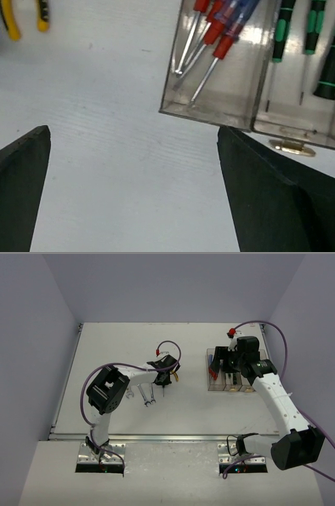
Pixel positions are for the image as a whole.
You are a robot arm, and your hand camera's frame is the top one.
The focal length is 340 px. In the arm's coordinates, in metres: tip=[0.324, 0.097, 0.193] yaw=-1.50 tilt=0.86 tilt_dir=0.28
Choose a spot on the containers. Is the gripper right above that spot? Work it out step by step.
Containers: pixel (208, 116)
Going straight down, the gripper lands at: (180, 102)
Error right in the picture: about 0.029 m
Error up in the picture: about -0.015 m
Picture right, in the arm's axes = (cos(yaw), sin(yaw)) = (cos(-1.50), sin(-1.50)) = (0.071, -0.997)
Picture up, in the arm's axes = (-sin(yaw), cos(yaw)) = (0.997, 0.071)
Move = error right * picture right + error up * picture up = 0.029 * (0.071, -0.997) + (-0.015) * (0.997, 0.071) = (-0.013, -0.030) m
New position = tip + move = (0.324, 0.097) + (-0.013, -0.030) = (0.311, 0.067) m
Distance to move = sqrt((-0.013)^2 + (-0.030)^2) = 0.033 m
Lined up (within 0.02 m)? 0.033 >= 0.02, so no
